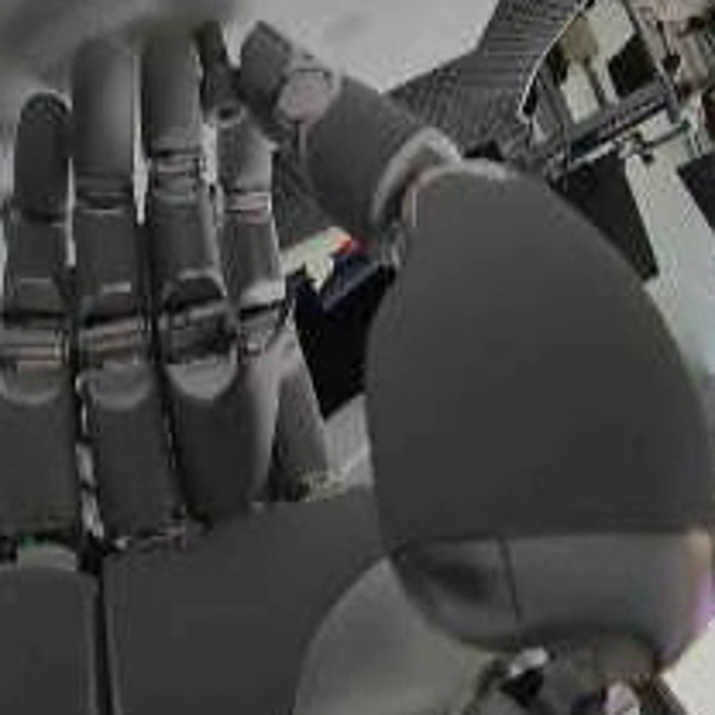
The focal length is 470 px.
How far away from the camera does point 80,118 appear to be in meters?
0.085

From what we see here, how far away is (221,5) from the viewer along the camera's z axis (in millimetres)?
94

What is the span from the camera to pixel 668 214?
310.0 centimetres

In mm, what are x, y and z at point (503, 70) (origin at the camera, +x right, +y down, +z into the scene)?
(110, -164, 297)

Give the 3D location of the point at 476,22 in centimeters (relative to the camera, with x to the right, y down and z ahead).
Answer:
(5.8, -12.4, 18.8)

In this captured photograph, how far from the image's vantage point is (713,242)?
3.062 metres

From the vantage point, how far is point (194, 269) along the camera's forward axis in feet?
0.294

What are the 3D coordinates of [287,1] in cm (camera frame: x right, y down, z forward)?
(-1.9, -7.5, 10.5)

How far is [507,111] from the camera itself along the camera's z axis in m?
0.452

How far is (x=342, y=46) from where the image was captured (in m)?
0.146

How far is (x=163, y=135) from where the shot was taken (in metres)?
0.093

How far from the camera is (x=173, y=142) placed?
0.305 feet
